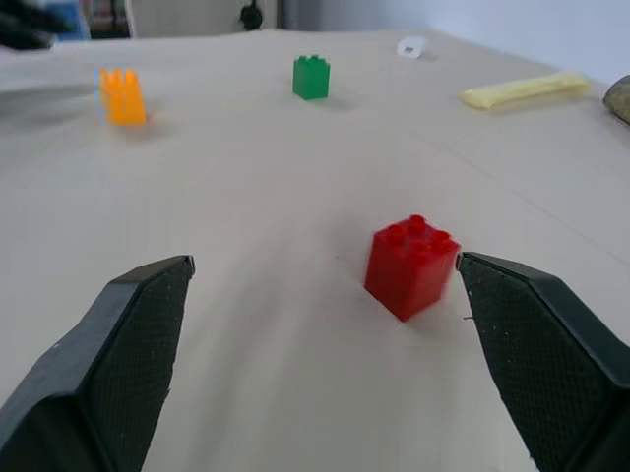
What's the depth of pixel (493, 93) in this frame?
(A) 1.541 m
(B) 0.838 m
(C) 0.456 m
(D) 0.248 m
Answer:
C
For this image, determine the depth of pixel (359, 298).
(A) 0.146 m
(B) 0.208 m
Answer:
B
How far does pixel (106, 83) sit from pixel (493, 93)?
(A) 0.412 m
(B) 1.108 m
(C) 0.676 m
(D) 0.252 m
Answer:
A
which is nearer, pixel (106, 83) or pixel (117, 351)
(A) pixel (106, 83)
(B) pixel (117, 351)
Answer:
B
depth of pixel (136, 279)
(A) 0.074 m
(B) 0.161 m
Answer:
A
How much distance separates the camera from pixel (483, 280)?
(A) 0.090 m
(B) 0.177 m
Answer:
A
